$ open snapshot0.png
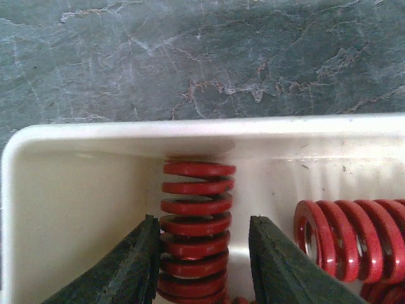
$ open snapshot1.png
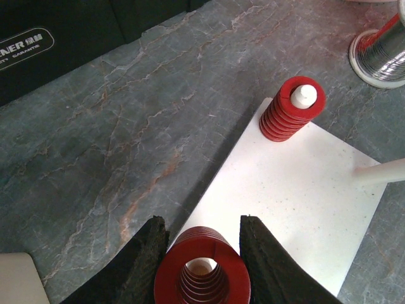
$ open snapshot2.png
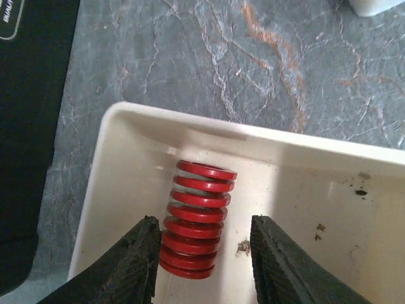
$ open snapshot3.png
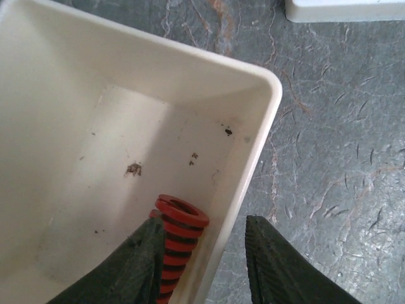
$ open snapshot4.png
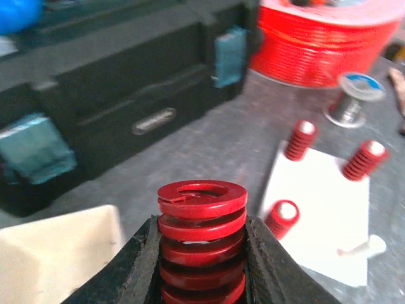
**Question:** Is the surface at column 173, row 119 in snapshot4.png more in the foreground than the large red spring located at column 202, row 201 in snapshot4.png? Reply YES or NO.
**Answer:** NO.

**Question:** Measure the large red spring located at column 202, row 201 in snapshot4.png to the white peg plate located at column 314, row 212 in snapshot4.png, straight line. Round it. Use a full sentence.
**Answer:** A straight line from the large red spring located at column 202, row 201 in snapshot4.png to the white peg plate located at column 314, row 212 in snapshot4.png would be 26 cm long.

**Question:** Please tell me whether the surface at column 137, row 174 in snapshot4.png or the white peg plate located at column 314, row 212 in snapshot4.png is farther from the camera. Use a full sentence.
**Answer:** As for the surface at column 137, row 174 in snapshot4.png and the white peg plate located at column 314, row 212 in snapshot4.png, the farther away is the surface at column 137, row 174 in snapshot4.png.

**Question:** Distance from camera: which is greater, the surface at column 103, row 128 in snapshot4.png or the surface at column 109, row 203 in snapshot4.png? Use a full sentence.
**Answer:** Between the surface at column 103, row 128 in snapshot4.png and the surface at column 109, row 203 in snapshot4.png, the greater distance from the camera belongs to the surface at column 109, row 203 in snapshot4.png.

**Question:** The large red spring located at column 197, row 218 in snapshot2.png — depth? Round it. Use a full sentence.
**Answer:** Along the camera's viewing axis, the large red spring located at column 197, row 218 in snapshot2.png is 11 cm out.

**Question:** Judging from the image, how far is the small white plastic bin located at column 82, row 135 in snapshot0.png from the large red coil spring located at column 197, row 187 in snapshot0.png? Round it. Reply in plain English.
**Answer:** Straight-line distance, the small white plastic bin located at column 82, row 135 in snapshot0.png to the large red coil spring located at column 197, row 187 in snapshot0.png: 4 cm.

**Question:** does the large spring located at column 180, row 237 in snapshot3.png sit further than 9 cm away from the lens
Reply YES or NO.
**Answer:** YES.

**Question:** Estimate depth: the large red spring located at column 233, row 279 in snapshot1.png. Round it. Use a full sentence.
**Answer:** The large red spring located at column 233, row 279 in snapshot1.png appears at a camera distance of 7 cm.

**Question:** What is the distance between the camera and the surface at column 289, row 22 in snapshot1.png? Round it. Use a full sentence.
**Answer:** Measured from the camera, the surface at column 289, row 22 in snapshot1.png is 25 cm away.

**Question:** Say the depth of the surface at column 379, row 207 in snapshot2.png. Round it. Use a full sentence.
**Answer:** The estimated depth of the surface at column 379, row 207 in snapshot2.png from the camera is 11 cm.

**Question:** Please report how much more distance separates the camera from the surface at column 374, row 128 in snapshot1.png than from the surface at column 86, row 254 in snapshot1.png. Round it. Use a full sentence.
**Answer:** The extra depth of the surface at column 374, row 128 in snapshot1.png over the surface at column 86, row 254 in snapshot1.png is 3 cm.

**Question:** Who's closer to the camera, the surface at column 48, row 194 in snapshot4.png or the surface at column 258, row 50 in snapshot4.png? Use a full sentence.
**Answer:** Measured from the camera, the closer of the surface at column 48, row 194 in snapshot4.png and the surface at column 258, row 50 in snapshot4.png is the surface at column 48, row 194 in snapshot4.png.

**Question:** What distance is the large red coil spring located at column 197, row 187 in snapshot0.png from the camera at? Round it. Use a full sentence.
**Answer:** The large red coil spring located at column 197, row 187 in snapshot0.png is at a depth of 9 cm.

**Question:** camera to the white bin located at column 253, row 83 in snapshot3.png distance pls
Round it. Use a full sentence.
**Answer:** In camera coordinates, the white bin located at column 253, row 83 in snapshot3.png has a depth of 9 cm.

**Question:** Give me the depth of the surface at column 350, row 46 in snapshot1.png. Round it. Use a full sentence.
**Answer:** In camera coordinates, the surface at column 350, row 46 in snapshot1.png has a depth of 24 cm.

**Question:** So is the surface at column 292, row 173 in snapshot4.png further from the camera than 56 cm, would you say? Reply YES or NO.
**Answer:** NO.

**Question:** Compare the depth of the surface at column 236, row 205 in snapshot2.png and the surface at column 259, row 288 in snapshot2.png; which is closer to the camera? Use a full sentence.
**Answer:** When the surface at column 236, row 205 in snapshot2.png and the surface at column 259, row 288 in snapshot2.png are compared by distance to the camera, the closer is the surface at column 259, row 288 in snapshot2.png.

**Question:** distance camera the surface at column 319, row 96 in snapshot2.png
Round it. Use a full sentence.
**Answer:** From the lens, the surface at column 319, row 96 in snapshot2.png is about 12 cm away.

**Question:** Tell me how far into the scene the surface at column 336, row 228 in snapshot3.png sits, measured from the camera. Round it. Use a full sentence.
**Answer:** From the look of it, the surface at column 336, row 228 in snapshot3.png is 14 cm from the camera.

